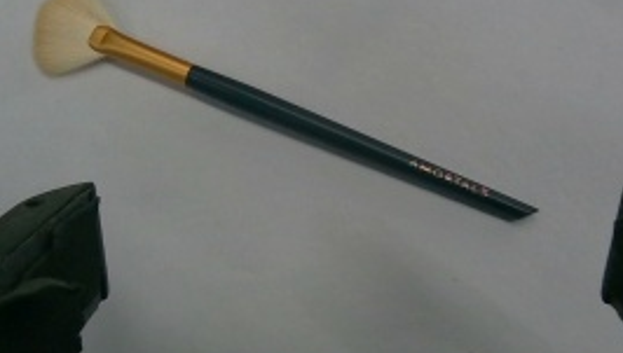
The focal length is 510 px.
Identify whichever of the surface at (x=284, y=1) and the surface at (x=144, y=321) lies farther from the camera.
The surface at (x=284, y=1) sits farther back.

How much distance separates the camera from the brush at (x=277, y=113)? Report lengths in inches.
Roughly 6.0 in from the viewpoint.

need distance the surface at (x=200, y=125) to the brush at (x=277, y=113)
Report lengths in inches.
I get 1.0 in.

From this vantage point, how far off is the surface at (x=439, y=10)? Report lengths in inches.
It's about 6.6 in away.

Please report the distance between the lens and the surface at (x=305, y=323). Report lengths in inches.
Roughly 5.5 in from the viewpoint.

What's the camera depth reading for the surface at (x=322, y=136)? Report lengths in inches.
Looks like 6.0 in.

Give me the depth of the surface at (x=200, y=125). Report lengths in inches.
The surface at (x=200, y=125) sits about 6.2 in away.

